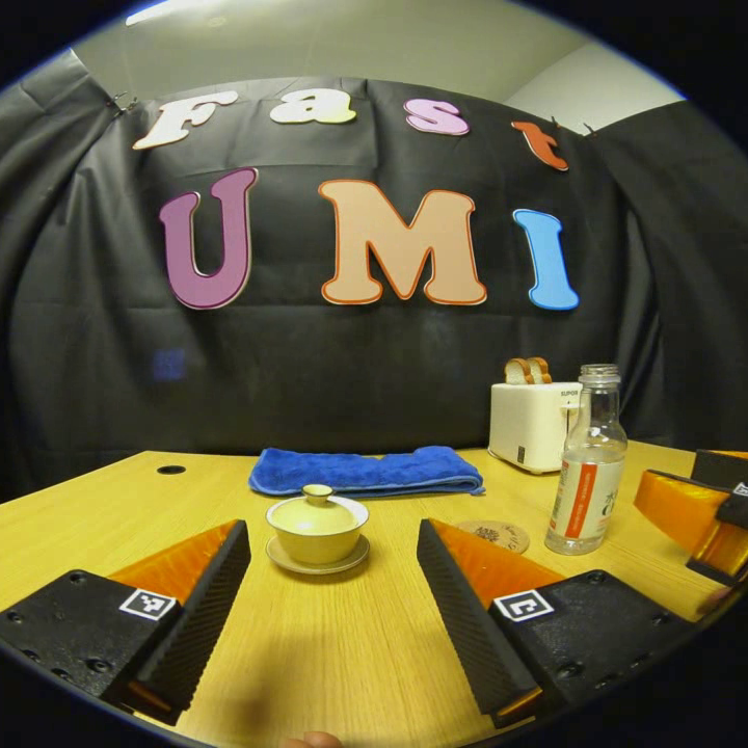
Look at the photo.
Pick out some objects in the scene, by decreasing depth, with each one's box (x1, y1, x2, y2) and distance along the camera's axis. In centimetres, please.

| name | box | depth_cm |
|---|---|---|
| blue letter I | [513, 209, 579, 310] | 61.0 |
| purple letter U | [159, 168, 258, 310] | 60.3 |
| beige letter M | [319, 180, 486, 305] | 57.6 |
| white toaster | [488, 382, 582, 474] | 45.4 |
| blue towel | [249, 446, 484, 499] | 43.0 |
| round brown coaster | [456, 520, 530, 553] | 26.7 |
| clear glass bottle | [545, 364, 627, 555] | 20.4 |

